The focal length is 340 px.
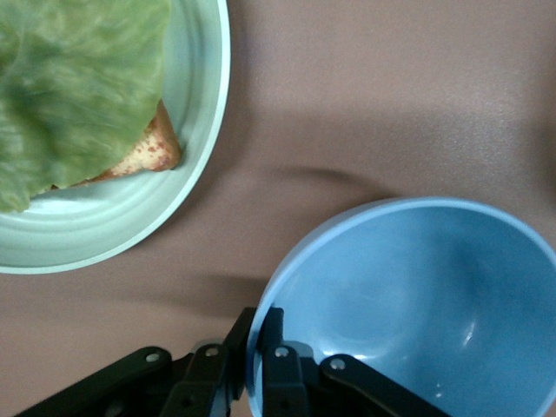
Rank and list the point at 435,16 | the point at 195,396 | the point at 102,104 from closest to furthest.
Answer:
the point at 195,396
the point at 102,104
the point at 435,16

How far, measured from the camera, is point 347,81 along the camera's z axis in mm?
158

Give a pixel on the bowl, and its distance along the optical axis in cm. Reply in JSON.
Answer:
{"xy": [417, 304], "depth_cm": 17.5}

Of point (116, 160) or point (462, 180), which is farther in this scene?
point (462, 180)

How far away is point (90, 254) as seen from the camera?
6.16 inches

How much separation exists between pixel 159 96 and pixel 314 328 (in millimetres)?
133

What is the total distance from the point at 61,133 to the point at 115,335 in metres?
0.124

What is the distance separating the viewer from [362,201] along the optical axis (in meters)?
0.175

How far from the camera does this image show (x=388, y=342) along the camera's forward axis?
0.594 feet

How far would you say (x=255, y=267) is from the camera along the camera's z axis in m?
0.185

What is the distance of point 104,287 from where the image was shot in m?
0.190

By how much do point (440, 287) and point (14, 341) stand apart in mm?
246

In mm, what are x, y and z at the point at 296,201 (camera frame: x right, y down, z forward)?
(8, -6, 175)

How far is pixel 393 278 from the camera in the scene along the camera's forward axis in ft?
0.568

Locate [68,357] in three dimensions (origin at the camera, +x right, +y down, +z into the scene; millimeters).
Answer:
(-130, 89, 204)

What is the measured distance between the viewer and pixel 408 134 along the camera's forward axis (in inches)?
6.49

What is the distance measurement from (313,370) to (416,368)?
0.086 meters

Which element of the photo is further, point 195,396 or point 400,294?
point 400,294
